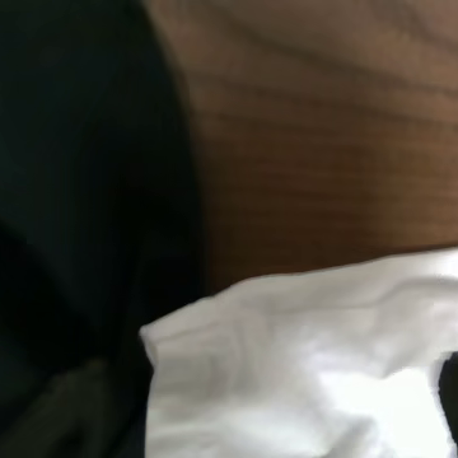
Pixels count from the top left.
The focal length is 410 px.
(1) What move in the plane perpendicular to the gripper's axis makes the tool tip face the black garment at pixel (32, 211) head-on? Answer in a sentence.
Solution: The offset is 75mm to the left and 21mm up.
(2) How much further along its pointing direction must the tool tip go to reach the level of the black garment at pixel (32, 211)? Tell me briefly.
Solution: Looks like 47mm.
(3) How far forward must the end effector still travel before its fingertips draw level with the white cloth at pixel (294, 360)? Tell me briefly.
Solution: About 40mm.
(4) Give the horizontal offset in the image from the fingertips to the white cloth at pixel (294, 360). Reply in plain English.
Solution: 8mm to the right to line up with the white cloth at pixel (294, 360).
